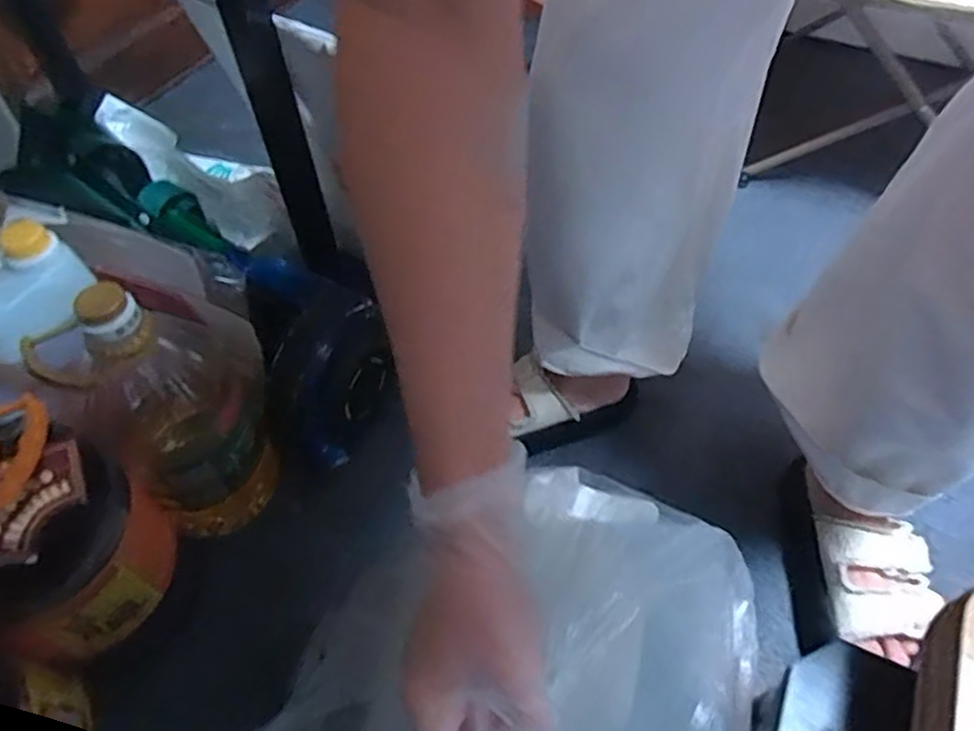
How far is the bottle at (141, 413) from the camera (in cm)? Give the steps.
Endpoints: (77, 295), (272, 495)
Actual size ≈ 28.6 cm
Size in the image = √((272 - 77)² + (495 - 295)²) = 279 px
Focal length ≈ 670 px
Distance = focal length · actual size / size in the image = 670 · 28.6 / 279 = 68.7 cm
